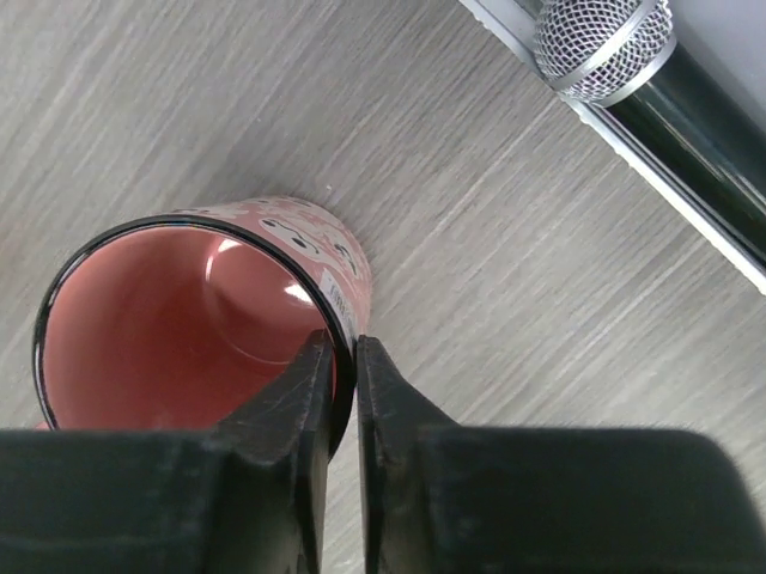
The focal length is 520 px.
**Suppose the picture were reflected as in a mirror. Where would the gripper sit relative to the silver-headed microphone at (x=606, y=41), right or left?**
right

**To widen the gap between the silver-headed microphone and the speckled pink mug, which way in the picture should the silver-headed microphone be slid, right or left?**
right

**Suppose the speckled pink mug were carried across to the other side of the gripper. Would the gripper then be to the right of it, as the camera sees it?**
no

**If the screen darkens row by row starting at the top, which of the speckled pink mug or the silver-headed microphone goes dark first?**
the silver-headed microphone

